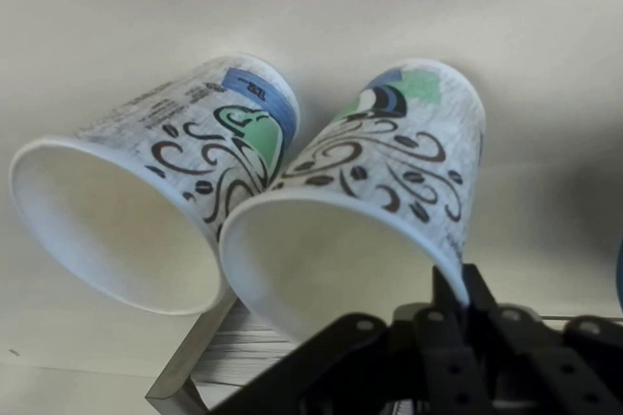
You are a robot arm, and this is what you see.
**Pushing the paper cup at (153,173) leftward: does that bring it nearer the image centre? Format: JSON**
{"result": "no"}

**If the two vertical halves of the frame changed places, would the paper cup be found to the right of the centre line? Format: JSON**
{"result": "yes"}

